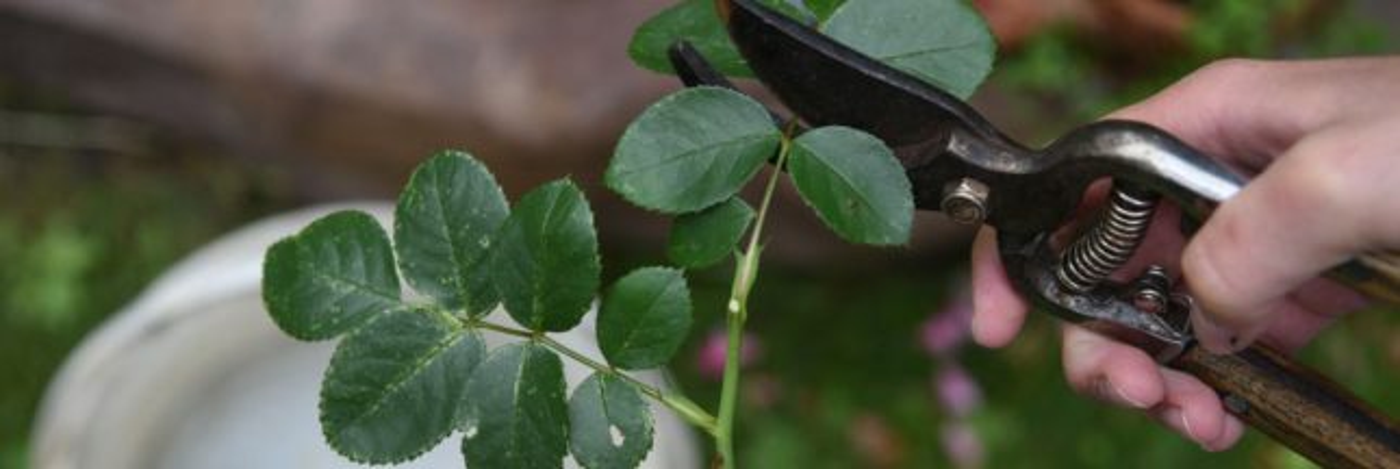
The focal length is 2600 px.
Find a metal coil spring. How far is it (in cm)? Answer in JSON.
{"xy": [1108, 239], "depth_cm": 52.1}
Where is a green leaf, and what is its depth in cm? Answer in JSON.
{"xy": [693, 150], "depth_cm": 50.3}
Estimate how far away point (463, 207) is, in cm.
51.3
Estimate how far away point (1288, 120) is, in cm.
55.5
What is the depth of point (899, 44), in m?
0.52
